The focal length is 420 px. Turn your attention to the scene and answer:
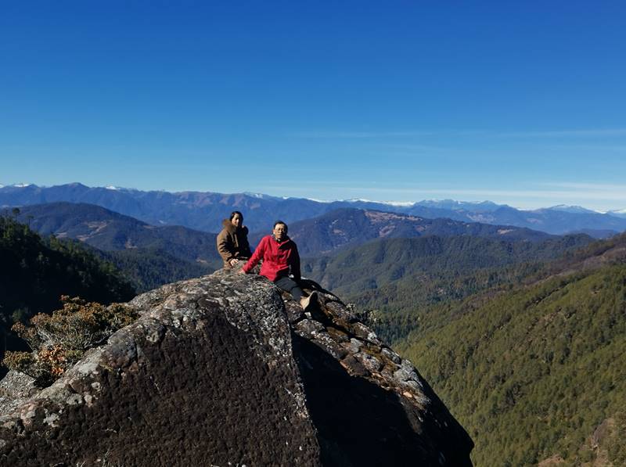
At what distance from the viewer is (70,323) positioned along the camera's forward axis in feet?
32.6

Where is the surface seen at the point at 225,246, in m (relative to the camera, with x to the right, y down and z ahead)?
(-3.80, 0.55, 18.52)

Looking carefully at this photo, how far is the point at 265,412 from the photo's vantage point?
7.44m

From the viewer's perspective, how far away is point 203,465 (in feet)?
21.5

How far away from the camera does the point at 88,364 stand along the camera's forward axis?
6758mm

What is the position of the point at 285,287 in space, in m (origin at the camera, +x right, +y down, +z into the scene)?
(-0.96, 1.87, 14.72)

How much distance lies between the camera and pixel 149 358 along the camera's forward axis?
710cm

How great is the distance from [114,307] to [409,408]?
27.8ft

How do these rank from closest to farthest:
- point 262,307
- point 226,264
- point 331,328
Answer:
point 262,307 < point 331,328 < point 226,264

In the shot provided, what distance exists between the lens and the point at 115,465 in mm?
6098

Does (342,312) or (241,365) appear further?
(342,312)

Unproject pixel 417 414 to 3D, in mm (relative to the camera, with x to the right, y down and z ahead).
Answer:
(2837, 4908, 11539)

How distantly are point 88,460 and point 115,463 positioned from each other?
360 mm

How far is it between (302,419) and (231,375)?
1499 mm

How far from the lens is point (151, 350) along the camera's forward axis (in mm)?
7203

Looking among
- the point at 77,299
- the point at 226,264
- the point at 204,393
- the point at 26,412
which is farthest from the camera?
the point at 226,264

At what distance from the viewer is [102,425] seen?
630 cm

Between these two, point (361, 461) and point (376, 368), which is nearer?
point (361, 461)

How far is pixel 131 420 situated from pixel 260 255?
7.89m

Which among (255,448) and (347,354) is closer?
(255,448)

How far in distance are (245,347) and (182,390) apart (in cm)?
140

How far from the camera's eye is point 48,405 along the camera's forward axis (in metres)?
6.18

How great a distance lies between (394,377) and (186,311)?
24.6ft
